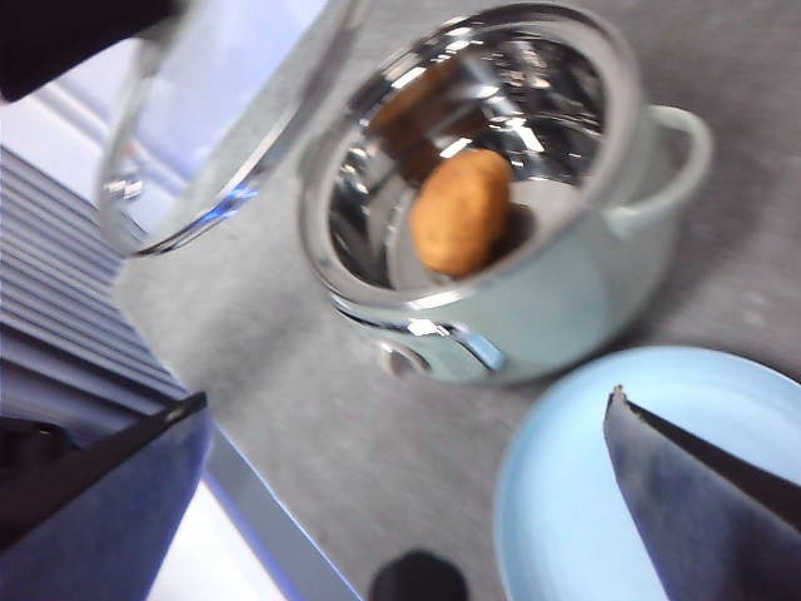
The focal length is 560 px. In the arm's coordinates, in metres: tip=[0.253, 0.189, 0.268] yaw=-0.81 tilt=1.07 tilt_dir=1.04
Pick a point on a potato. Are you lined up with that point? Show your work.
Potato: pixel (462, 210)
Where the gripper would land if it went straight down: (610, 589)
Offset right in the image ≈ -0.034 m
Offset up in the image ≈ 0.213 m
Image right, in the arm's axes = (cos(yaw), sin(yaw)) = (cos(-0.81), sin(-0.81)) = (0.689, -0.724)
Image up, in the arm's axes = (-sin(yaw), cos(yaw)) = (0.724, 0.689)
Move = offset right × image right + offset up × image up = -0.034 × (0.689, -0.724) + 0.213 × (0.724, 0.689) = (0.131, 0.171) m
Target = tip + move = (0.253, 0.189) + (0.131, 0.171) = (0.384, 0.360) m
Distance to move = √(0.131² + 0.171²) = 0.215 m
Lined up (within 0.02 m)? 0.215 ≥ 0.02, so no
